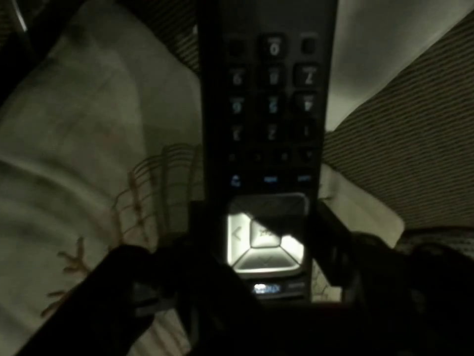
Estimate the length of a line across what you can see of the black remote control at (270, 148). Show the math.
True size ≈ 4.7 cm
Opposite edges: (204, 148), (322, 148)
Size in pixels = 322 - 204 = 118 px
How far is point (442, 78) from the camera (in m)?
0.304
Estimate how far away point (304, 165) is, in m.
0.146
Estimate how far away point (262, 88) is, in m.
0.136
